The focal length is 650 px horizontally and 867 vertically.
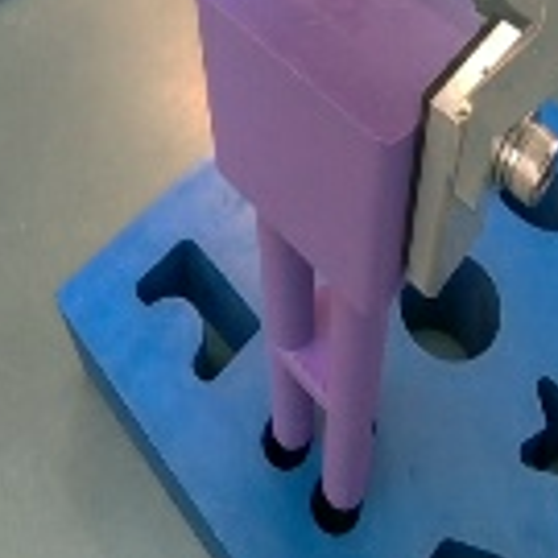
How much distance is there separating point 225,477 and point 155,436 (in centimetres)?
3.0

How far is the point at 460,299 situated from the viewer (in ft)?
0.974

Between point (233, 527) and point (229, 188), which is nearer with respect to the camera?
point (233, 527)

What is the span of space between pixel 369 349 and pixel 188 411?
10.6 cm

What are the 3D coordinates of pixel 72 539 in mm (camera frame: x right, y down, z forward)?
(-89, 85, 280)

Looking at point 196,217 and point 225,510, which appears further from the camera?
point 196,217

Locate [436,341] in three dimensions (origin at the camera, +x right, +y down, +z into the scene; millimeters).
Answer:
(77, 23, 313)

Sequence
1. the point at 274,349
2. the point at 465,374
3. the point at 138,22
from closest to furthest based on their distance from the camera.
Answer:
the point at 274,349, the point at 465,374, the point at 138,22

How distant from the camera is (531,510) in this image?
22.9 cm

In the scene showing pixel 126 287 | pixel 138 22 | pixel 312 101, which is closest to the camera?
pixel 312 101

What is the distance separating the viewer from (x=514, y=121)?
0.108 meters

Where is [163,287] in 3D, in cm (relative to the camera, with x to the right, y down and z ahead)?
(-5.2, 0.3, 29.3)

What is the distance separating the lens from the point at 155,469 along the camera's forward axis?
0.904ft

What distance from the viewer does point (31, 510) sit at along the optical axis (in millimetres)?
286

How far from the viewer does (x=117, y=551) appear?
0.277m

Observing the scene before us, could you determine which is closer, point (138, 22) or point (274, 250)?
point (274, 250)

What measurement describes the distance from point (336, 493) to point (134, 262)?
0.122m

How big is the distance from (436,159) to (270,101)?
0.035 metres

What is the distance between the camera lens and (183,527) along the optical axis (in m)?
0.281

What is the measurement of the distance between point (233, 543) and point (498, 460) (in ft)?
0.330

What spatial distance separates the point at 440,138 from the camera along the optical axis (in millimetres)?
112

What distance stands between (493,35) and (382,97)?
0.073 ft

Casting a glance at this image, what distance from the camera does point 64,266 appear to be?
343 mm
